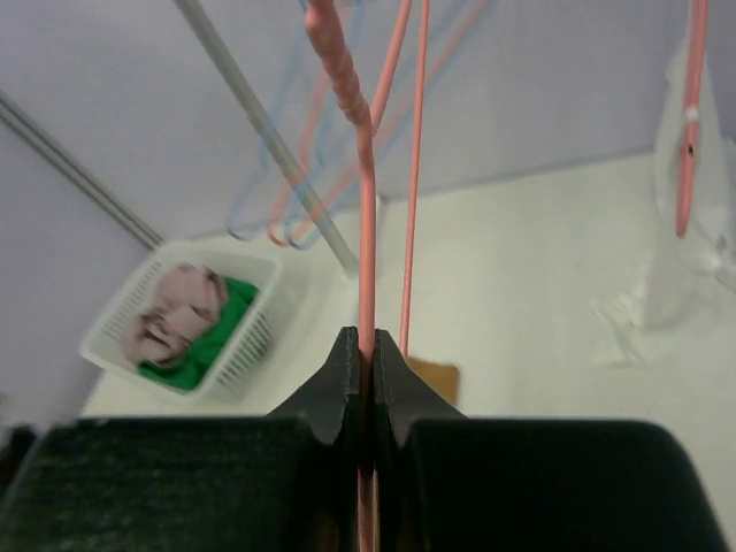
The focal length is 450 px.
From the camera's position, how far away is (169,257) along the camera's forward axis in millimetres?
880

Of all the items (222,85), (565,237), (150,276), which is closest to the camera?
(565,237)

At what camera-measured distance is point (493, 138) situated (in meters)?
0.712

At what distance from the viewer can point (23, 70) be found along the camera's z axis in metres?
0.735

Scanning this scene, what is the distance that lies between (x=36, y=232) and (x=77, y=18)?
399mm

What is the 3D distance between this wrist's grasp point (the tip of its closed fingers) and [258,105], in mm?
439

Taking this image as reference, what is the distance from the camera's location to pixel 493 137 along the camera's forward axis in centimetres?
71.0

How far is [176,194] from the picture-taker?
931 mm

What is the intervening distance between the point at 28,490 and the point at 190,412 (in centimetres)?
77.3

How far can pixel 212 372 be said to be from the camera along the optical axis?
0.616 metres

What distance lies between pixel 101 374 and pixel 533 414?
847 millimetres

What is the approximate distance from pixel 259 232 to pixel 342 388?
0.908m

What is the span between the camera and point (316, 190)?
2.826ft

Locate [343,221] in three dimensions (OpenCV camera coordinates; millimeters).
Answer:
(-57, -115, 873)

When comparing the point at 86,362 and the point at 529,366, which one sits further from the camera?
the point at 86,362

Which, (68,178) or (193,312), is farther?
(68,178)

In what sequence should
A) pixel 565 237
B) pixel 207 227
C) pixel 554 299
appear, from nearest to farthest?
pixel 554 299 → pixel 565 237 → pixel 207 227

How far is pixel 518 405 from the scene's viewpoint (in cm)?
53.4

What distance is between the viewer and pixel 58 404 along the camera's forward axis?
843 millimetres

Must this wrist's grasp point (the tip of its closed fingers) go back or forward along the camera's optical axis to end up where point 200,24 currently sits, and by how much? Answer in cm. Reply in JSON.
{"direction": "forward", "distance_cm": 28.4}

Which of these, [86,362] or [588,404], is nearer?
[588,404]

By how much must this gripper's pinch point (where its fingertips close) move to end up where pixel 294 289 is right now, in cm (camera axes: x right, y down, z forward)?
(-13.7, -0.5, 65.9)

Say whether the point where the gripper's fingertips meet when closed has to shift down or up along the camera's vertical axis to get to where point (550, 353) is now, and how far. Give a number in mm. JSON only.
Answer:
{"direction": "down", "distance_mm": 71}

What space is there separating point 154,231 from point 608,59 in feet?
3.148

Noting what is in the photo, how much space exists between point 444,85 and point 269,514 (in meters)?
0.701

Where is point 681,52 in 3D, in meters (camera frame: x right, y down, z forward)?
(0.312, -0.231, 0.450)

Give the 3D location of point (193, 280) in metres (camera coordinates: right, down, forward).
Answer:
(-0.292, -0.002, 0.734)
